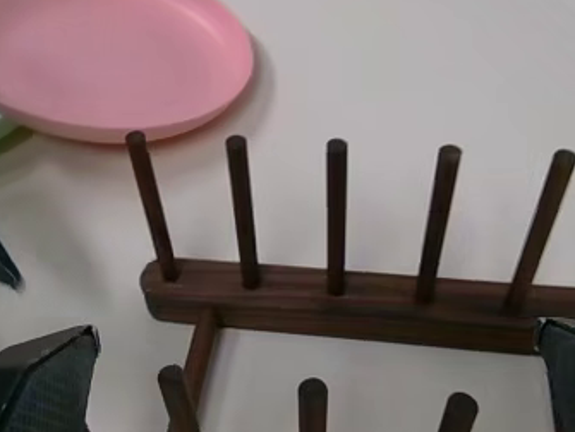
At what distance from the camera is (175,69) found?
16.64 inches

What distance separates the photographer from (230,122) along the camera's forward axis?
38.8 centimetres

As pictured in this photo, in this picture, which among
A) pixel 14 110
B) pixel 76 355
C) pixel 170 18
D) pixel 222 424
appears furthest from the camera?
pixel 170 18

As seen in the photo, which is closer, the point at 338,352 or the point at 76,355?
the point at 76,355

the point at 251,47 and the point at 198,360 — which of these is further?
the point at 251,47

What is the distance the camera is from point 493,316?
0.259 meters

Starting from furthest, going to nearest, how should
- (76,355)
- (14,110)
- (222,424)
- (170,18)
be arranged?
(170,18) → (14,110) → (222,424) → (76,355)

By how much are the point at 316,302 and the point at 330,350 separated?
20 millimetres

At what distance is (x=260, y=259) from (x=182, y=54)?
0.614 feet

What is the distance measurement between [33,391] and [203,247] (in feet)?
0.773

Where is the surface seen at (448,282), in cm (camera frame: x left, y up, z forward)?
(-6.4, -2.7, 27.4)

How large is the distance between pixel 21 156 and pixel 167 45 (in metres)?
0.126

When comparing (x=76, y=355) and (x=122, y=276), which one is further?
(x=122, y=276)

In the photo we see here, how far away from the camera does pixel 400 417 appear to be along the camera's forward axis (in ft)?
0.811

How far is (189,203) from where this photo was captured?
0.333m

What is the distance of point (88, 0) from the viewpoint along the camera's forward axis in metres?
0.464

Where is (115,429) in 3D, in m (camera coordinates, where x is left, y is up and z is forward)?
(0.064, -0.079, 0.242)

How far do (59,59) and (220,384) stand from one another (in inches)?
10.09

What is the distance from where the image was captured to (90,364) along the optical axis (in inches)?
3.84

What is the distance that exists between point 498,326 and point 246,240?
0.101 m

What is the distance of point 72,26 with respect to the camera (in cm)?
44.5

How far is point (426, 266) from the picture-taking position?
259 millimetres

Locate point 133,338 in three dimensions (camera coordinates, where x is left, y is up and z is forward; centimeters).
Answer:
(6.3, -5.1, 27.3)
